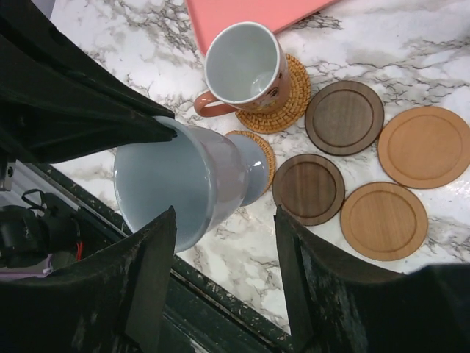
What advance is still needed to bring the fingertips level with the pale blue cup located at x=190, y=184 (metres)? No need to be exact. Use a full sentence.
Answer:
Moving straight along its axis, the tool tip reaches the level of the pale blue cup located at x=190, y=184 after 0.06 metres.
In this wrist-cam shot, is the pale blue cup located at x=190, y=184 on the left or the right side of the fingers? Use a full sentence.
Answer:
Measured against the claw, the pale blue cup located at x=190, y=184 lies left.
